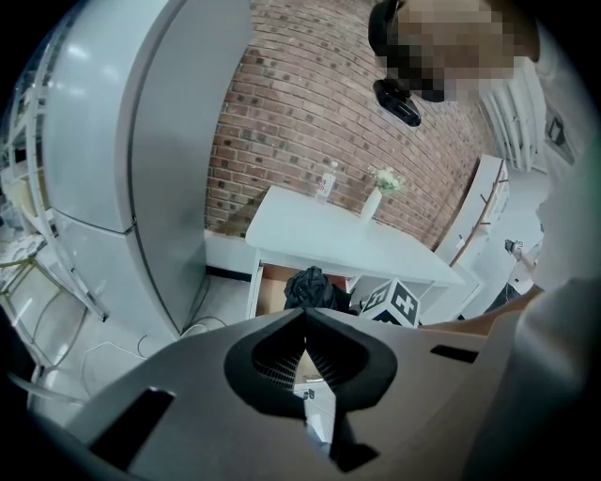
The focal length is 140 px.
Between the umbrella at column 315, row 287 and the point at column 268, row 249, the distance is 0.11 m.
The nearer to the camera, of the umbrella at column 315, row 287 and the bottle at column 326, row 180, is the umbrella.
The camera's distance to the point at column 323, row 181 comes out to 0.66 m.
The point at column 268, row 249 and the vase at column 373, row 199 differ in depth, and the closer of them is the point at column 268, row 249.
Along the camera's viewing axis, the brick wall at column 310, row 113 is 0.58 m out.
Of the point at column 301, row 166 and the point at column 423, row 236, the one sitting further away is the point at column 423, row 236.
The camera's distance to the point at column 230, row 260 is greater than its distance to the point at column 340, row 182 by 0.12 m.
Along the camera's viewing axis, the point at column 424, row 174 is 0.81 m out.
